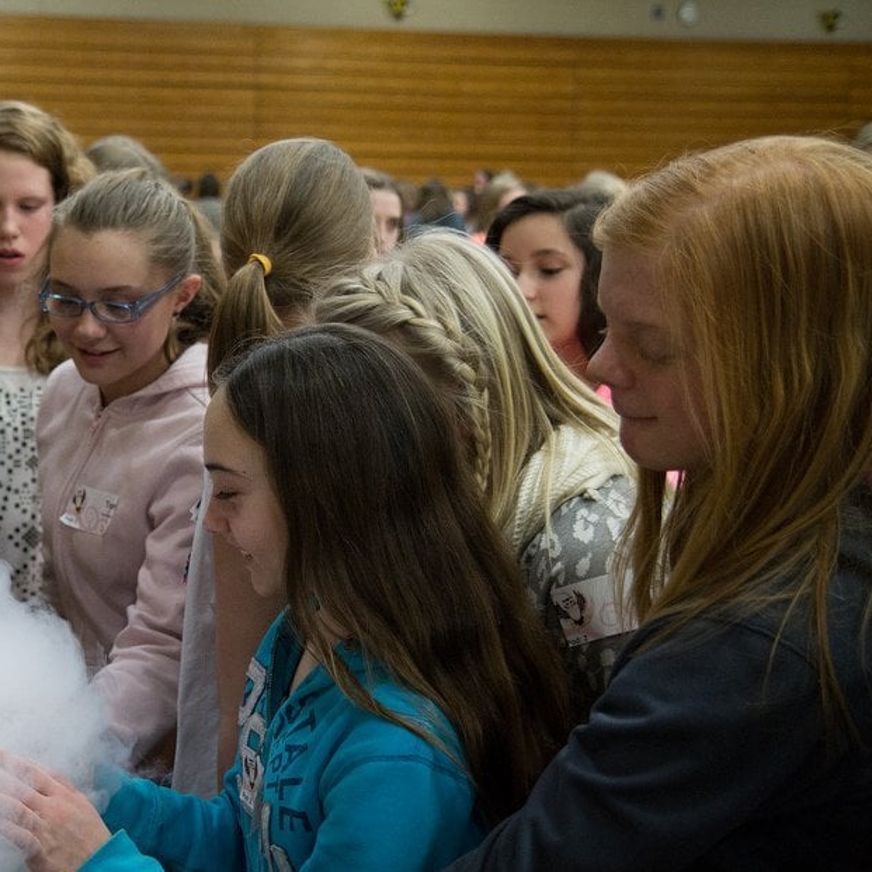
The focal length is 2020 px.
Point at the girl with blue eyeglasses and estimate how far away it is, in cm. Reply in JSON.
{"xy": [127, 440], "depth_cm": 257.2}
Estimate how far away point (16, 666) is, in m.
2.191
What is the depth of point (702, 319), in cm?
178.0
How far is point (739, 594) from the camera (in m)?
1.730
